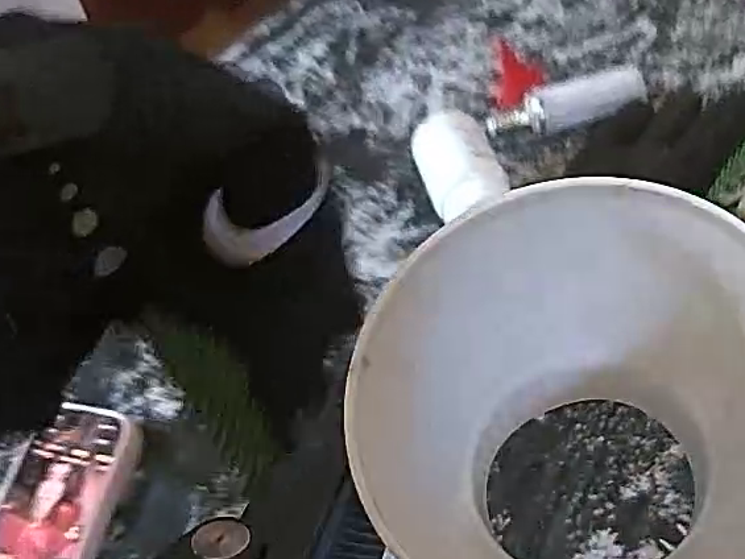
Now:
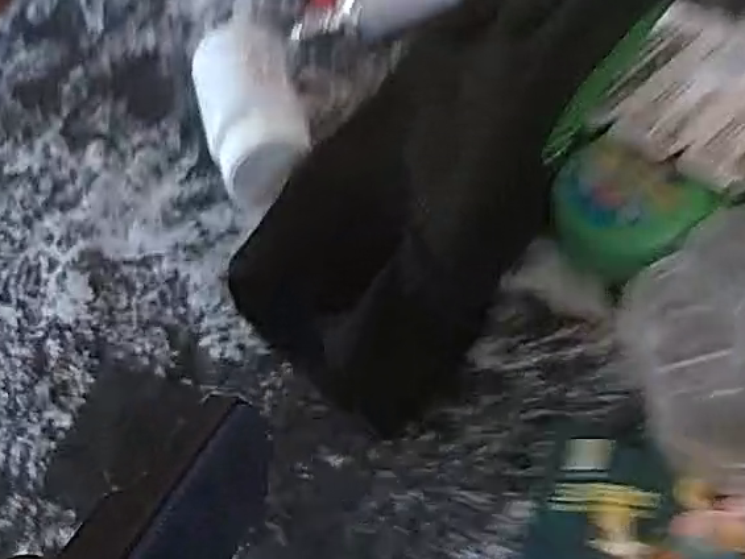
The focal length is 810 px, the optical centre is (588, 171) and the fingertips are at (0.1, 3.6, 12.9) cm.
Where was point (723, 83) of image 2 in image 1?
out of view
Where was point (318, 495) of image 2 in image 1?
[525, 441]
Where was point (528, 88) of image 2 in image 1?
[678, 178]
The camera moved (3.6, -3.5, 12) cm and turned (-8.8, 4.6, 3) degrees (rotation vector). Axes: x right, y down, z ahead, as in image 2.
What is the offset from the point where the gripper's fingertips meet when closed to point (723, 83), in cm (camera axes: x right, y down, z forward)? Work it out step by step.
In image 1: out of view, so can't triangulate
Depth ≈ 31.0 cm
Right of the camera = (x - centre x) * depth / focal length = (723 - 588) * 31.0 / 810 = 5.2 cm
Down from the camera = (y - centre y) * depth / focal length = (83 - 171) * 31.0 / 810 = -3.4 cm
Offset = (right, down, depth) - fingertips = (5.2, -3.4, 31.0) - (0.1, 3.6, 12.9) = (5.1, -7.0, 18.1) cm
If I closed now, would that point be between the fingertips? no
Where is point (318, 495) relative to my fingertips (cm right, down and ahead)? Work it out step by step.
In image 1: (525, 441)
Lens distortion: too large to triangulate
Depth ≈ 23.1 cm
Right of the camera ≈ -8.5 cm
Down from the camera ≈ 10.2 cm
Offset = (right, down, depth) - fingertips = (-8.5, 10.2, 23.1) - (0.1, 3.6, 12.9) = (-8.6, 6.6, 10.2) cm
If I closed now, would that point be between the fingertips? no
